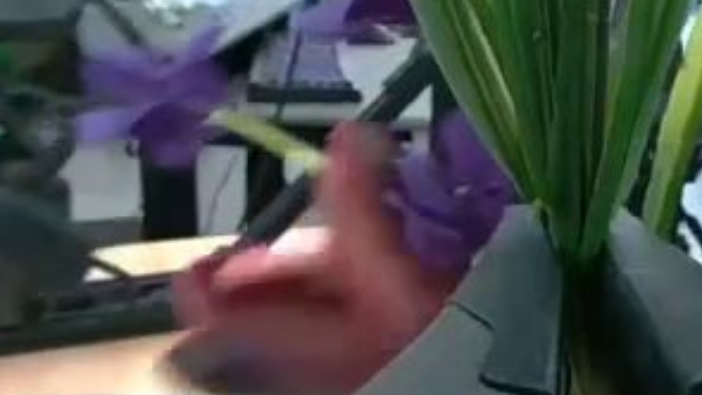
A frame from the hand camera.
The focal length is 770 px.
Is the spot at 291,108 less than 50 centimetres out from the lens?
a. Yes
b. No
b
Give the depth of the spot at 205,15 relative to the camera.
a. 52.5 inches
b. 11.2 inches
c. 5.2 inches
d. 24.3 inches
a
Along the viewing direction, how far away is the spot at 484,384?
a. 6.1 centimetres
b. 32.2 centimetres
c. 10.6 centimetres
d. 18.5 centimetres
a
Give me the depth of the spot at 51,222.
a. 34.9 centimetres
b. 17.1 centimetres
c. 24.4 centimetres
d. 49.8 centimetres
a
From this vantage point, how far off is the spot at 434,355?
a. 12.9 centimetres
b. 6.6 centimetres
b
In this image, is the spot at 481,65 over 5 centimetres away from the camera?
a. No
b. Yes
b
